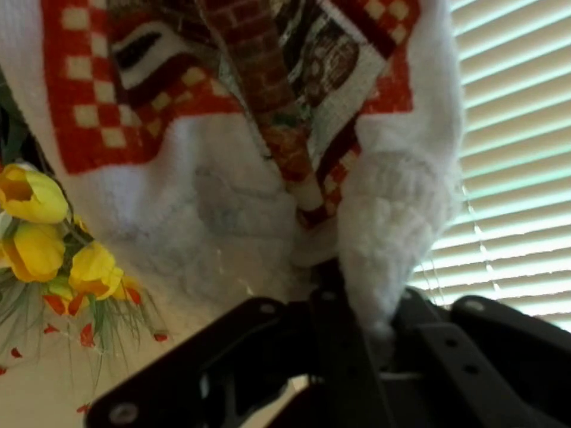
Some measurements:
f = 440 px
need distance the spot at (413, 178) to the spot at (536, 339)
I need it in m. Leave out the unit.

0.051

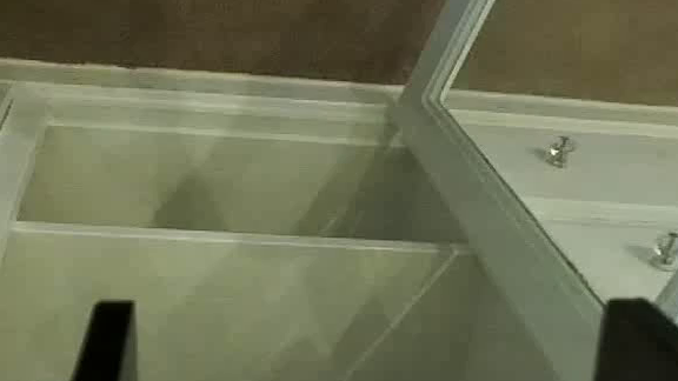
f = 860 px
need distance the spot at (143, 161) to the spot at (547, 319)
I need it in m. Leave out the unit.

0.455

